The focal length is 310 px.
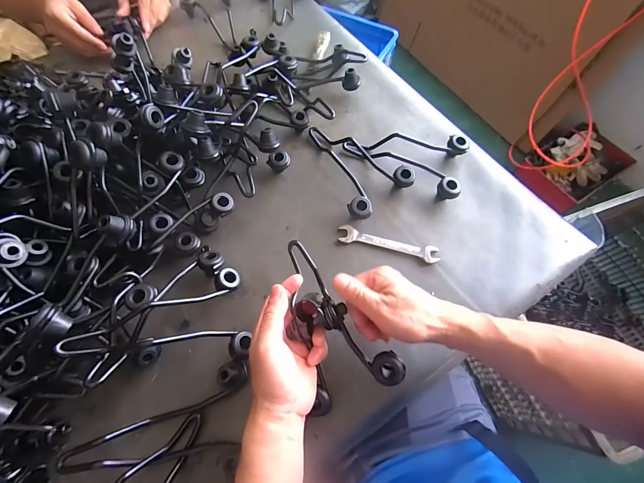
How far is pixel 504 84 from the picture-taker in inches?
56.11

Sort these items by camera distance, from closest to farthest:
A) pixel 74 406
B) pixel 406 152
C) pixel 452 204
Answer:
1. pixel 74 406
2. pixel 452 204
3. pixel 406 152

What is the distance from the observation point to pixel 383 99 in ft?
1.915

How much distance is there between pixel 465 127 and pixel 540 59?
1.285ft

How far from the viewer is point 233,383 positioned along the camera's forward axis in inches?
14.56

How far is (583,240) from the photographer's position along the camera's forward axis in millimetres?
448

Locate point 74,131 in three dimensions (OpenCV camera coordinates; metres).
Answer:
(-0.329, -0.147, 0.416)

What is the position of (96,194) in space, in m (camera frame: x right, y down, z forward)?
(-0.293, -0.061, 0.409)

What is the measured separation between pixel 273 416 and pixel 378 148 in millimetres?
435

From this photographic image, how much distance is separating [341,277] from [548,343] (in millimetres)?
205

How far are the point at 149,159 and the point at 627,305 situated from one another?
160.5 centimetres

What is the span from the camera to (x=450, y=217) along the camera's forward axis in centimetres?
47.9

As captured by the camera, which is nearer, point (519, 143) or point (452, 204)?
point (452, 204)

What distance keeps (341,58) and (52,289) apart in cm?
59.9

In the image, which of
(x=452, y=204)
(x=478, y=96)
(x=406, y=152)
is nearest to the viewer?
(x=452, y=204)

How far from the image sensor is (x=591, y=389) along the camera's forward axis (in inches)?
11.09

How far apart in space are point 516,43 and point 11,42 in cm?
217.5

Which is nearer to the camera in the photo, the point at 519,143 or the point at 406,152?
the point at 406,152

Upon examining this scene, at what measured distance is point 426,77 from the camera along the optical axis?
1.687m

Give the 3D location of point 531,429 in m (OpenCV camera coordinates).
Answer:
(0.587, 0.527, 0.894)

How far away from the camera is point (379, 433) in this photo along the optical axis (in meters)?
0.496

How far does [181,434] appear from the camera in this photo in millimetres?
363

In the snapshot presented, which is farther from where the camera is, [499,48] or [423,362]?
[499,48]
